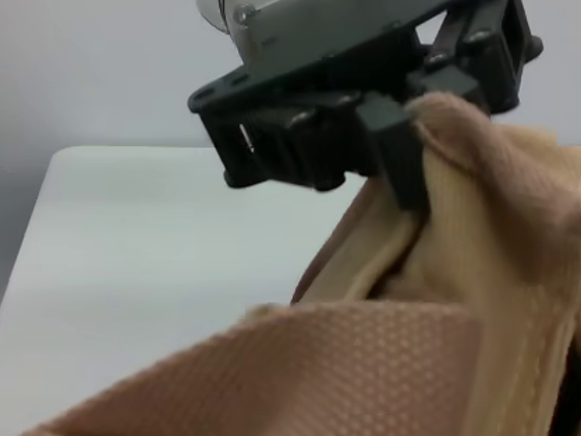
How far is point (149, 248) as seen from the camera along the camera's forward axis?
0.667 m

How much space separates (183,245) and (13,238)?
26.6 centimetres

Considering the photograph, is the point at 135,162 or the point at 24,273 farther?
the point at 135,162

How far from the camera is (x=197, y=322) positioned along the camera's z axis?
1.930 feet

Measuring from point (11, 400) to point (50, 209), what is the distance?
23.3 cm

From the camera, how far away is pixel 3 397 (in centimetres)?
51.2

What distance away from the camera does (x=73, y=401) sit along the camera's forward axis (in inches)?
20.17

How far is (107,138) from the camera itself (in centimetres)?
81.7

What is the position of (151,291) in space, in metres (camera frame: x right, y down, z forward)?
(-0.102, 0.054, 0.616)

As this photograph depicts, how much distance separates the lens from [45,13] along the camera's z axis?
2.466 feet

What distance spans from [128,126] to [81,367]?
0.331 meters

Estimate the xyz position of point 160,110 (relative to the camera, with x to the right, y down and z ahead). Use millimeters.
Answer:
(-124, -103, 810)

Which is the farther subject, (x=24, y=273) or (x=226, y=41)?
(x=226, y=41)

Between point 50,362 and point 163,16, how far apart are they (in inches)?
14.07

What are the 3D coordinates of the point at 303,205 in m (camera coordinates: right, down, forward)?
(0.011, -0.011, 0.746)

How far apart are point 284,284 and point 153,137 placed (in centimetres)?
26.2

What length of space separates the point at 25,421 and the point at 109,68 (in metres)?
0.386

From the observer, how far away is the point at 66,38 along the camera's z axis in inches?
30.10

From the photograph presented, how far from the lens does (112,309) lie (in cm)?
59.5

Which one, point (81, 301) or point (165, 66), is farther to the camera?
point (165, 66)

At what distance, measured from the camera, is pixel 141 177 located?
0.770 metres
